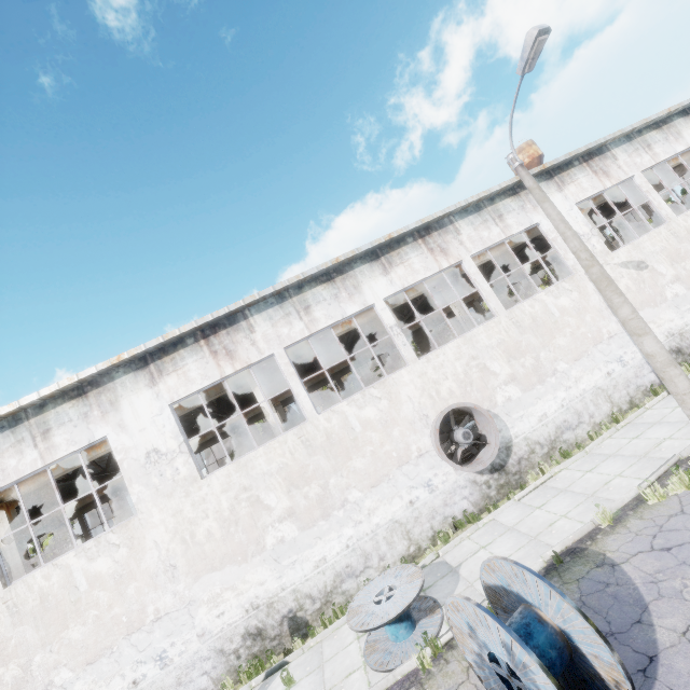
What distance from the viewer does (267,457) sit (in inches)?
437

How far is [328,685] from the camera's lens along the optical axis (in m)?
7.68

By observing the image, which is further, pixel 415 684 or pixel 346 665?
pixel 346 665

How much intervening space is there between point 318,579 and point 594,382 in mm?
11905

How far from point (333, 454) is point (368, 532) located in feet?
8.49

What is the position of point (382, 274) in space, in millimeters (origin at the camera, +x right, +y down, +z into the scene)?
(1417, -2690, 13141)

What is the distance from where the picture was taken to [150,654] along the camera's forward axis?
31.2 ft

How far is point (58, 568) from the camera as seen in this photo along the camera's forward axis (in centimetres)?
979

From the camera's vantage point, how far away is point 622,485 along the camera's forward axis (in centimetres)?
884

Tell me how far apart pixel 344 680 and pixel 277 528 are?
4067 millimetres

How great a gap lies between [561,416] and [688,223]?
37.0ft

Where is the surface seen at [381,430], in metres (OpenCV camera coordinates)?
(1.22, 2.90, 11.68)

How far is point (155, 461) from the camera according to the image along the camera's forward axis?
422 inches

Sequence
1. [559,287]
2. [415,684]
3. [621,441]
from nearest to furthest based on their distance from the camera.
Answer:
[415,684], [621,441], [559,287]

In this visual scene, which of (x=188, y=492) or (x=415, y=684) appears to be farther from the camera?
(x=188, y=492)

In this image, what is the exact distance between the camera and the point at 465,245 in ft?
45.4

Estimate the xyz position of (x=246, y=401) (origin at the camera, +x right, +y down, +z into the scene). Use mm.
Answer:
(-8341, 4786, 29172)

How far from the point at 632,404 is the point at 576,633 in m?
11.7

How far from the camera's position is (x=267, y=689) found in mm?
8648

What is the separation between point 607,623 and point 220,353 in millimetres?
11352

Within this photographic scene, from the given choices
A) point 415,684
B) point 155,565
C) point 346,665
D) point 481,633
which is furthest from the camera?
point 155,565

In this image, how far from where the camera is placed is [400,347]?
12.5 m
